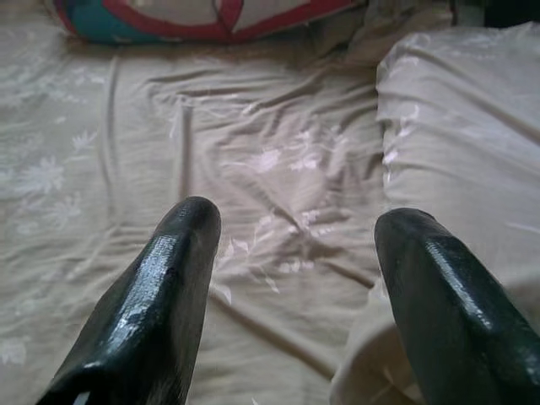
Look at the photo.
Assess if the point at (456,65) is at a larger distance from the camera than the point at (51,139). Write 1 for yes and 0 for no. 0
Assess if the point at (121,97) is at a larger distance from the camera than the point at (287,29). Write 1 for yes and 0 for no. 0
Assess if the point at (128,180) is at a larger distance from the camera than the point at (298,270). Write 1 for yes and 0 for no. 1
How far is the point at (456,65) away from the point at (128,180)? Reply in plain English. It comes to 0.559 metres.
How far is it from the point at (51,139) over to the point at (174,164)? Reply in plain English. 0.270 metres
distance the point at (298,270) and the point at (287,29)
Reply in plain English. Straight line: 0.658 metres.
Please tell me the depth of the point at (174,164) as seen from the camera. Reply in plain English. I'd say 0.576 metres.
